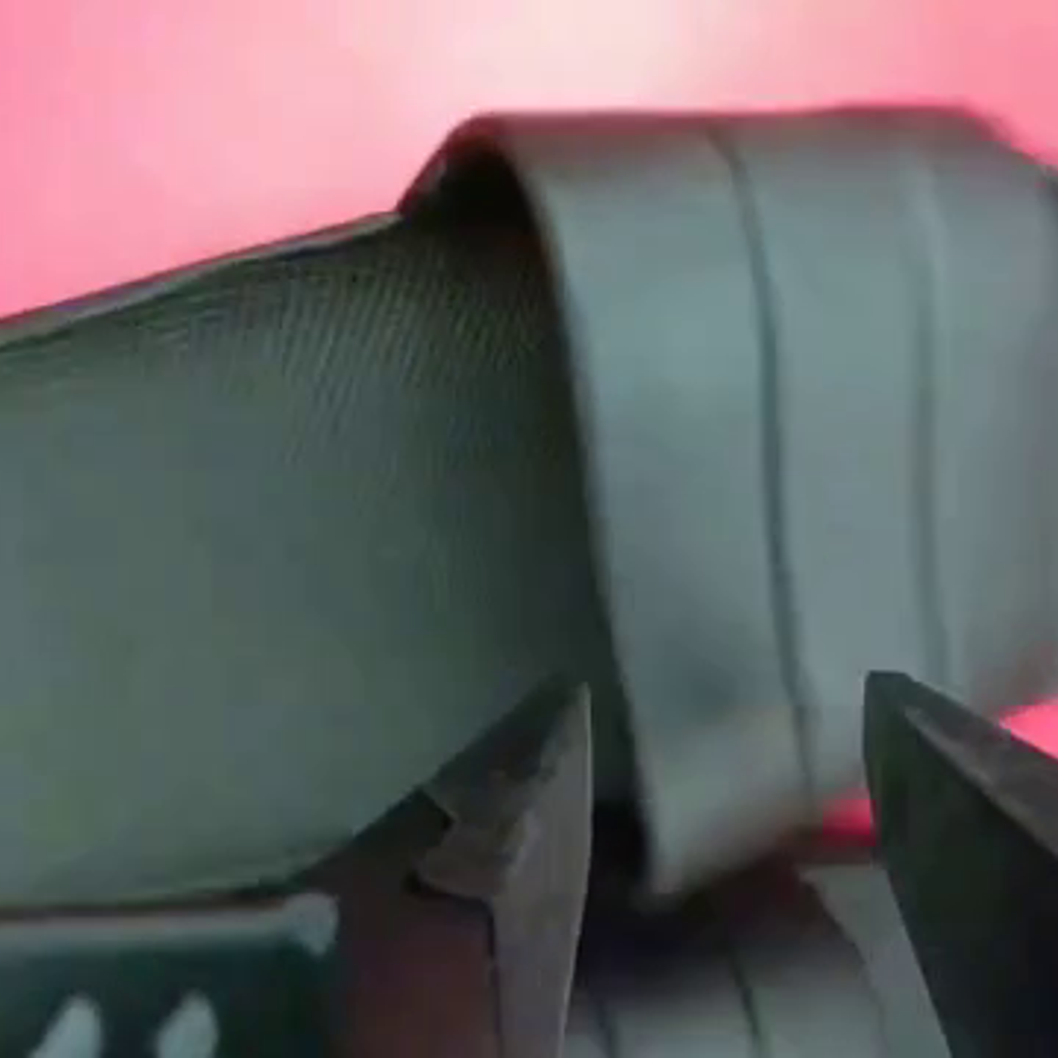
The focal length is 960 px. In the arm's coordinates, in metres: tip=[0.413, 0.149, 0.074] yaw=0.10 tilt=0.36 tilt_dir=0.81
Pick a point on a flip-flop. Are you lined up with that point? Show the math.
Flip-flop: pixel (756, 409)
Going straight down, the gripper lands at: (717, 693)
Gap right in the image ≈ 0.004 m
Gap up in the image ≈ 0.034 m
Image right, in the arm's axes = (cos(yaw), sin(yaw)) = (cos(0.10), sin(0.10)) = (0.995, 0.100)
Image up, in the arm's axes = (-sin(yaw), cos(yaw)) = (-0.100, 0.995)
Move = gap right × image right + gap up × image up = 0.004 × (0.995, 0.100) + 0.034 × (-0.100, 0.995) = (0.001, 0.034) m
Target = tip + move = (0.413, 0.149) + (0.001, 0.034) = (0.414, 0.183) m
Length of the move = √(0.001² + 0.034²) = 0.034 m
Lined up (within 0.02 m)? 0.034 ≥ 0.02, so no
